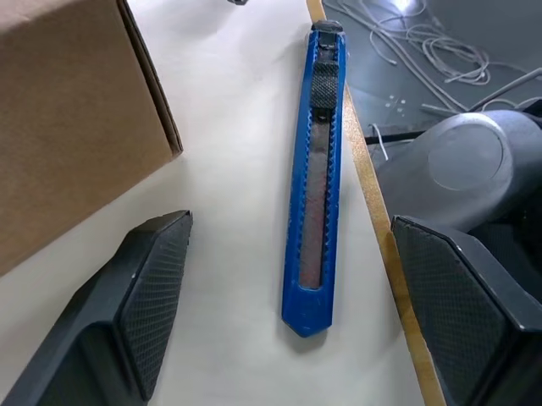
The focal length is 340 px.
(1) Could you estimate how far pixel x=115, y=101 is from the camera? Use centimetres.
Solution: 7.7 cm
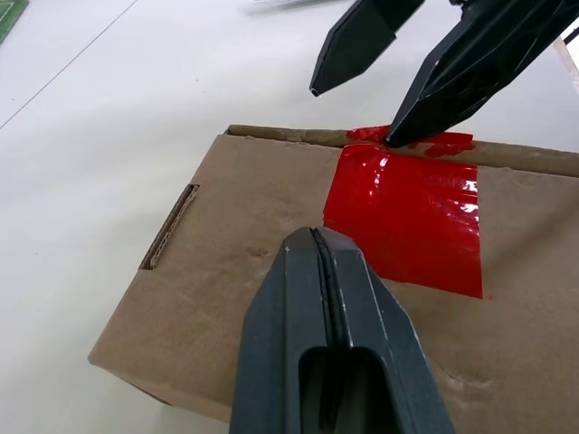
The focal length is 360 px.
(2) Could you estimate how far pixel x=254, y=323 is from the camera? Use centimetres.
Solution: 6.1 cm
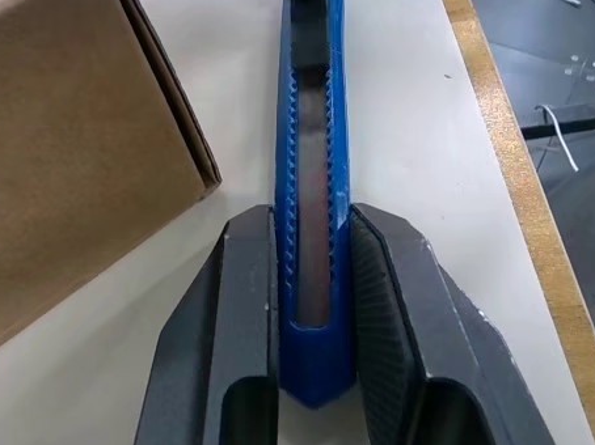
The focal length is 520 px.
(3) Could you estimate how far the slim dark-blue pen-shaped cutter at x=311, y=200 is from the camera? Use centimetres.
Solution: 10.1 cm
